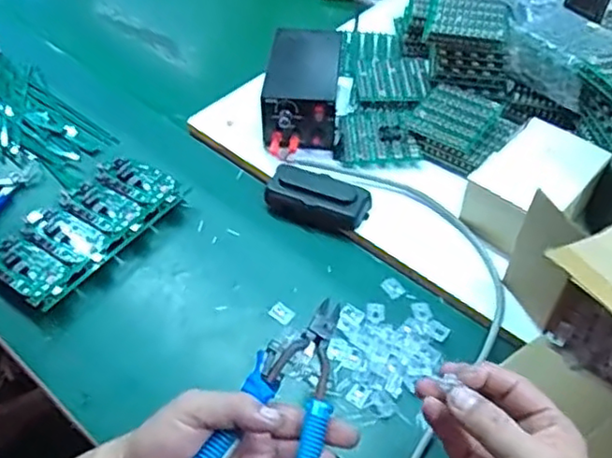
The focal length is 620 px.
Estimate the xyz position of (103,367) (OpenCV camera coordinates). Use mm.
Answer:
(-179, 122, 544)

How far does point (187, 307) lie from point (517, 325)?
0.984ft

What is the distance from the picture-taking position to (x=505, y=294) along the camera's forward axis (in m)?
0.563

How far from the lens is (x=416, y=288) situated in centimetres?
58.6

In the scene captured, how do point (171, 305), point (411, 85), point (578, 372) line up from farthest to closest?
1. point (411, 85)
2. point (171, 305)
3. point (578, 372)

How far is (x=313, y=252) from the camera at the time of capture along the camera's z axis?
0.615 metres

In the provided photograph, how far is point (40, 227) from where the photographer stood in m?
0.622

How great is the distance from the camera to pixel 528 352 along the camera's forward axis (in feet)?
1.734

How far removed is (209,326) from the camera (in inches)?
22.32

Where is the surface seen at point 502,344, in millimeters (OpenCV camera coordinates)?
(171, 100, 536)

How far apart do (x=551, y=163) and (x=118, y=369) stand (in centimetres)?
44.2

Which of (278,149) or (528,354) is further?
(278,149)

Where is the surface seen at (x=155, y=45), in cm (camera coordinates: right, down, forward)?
(-21.4, -26.1, 87.8)

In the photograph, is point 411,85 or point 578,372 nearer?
point 578,372

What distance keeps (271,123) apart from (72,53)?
39.5cm

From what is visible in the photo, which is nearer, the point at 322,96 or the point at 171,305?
the point at 171,305

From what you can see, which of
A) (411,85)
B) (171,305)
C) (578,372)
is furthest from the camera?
(411,85)

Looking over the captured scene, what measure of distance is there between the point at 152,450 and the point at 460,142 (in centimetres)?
44.8

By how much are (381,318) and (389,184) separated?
0.167 meters

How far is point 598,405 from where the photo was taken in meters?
0.500

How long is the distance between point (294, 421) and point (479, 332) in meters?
0.189

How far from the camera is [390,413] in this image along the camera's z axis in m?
0.505

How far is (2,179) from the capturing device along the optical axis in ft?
2.206
